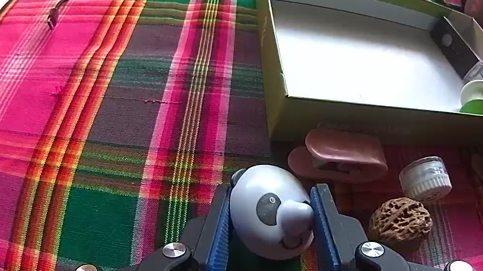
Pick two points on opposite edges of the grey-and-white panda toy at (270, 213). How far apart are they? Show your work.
Physical span ~ 3.9 cm
Edges: (257, 164), (284, 259)
Apparent span = sqrt((284 - 257)**2 + (259 - 164)**2) = 99 px
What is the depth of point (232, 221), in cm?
10.7
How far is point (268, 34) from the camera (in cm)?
17.4
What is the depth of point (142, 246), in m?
0.113
